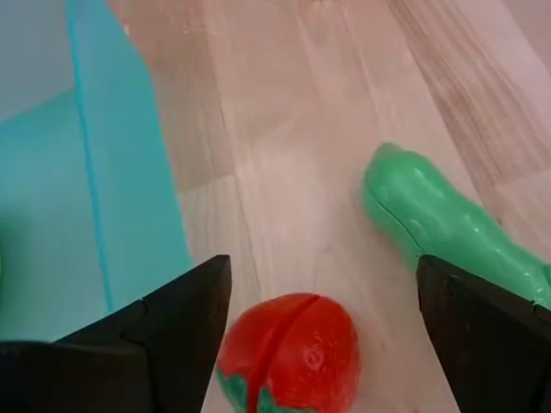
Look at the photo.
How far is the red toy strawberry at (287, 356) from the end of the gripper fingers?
2.5 centimeters
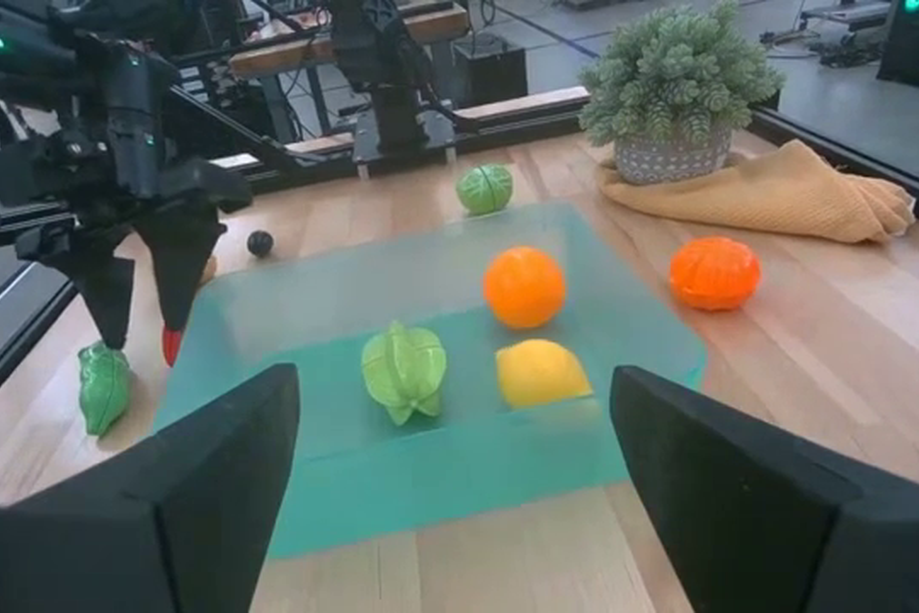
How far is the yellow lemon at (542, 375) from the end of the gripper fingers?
19.1 centimeters
